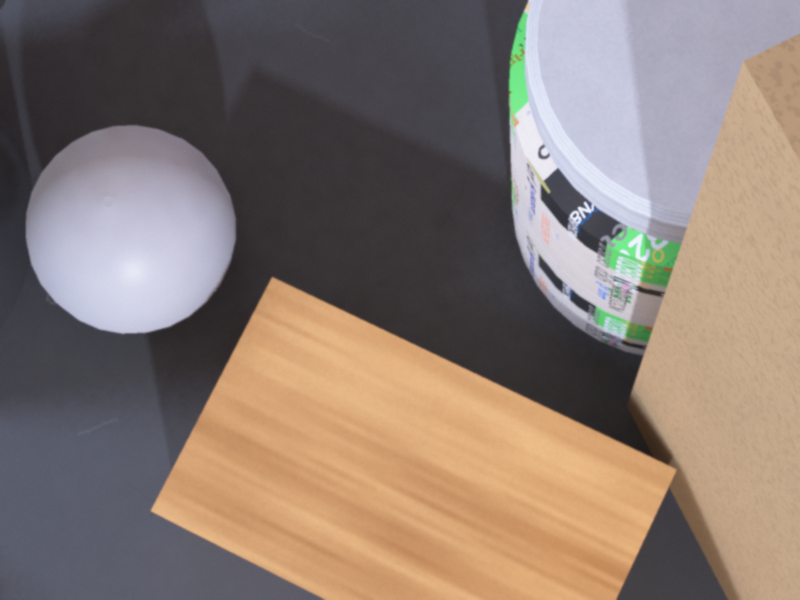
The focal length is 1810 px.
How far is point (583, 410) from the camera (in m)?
0.401
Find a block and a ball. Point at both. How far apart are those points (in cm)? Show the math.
Block: at (402, 471), depth ≈ 36.7 cm
Ball: at (130, 229), depth ≈ 37.1 cm
Gap in the image plane ≈ 7.4 cm
Depth gap = 37.1 - 36.7 = 0.4 cm
Total distance = sqrt(gap in the image plane^2 + depth gap^2) = sqrt(7.4^2 + 0.4^2) = 7.4 cm
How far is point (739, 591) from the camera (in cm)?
36.7
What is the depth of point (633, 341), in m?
0.385
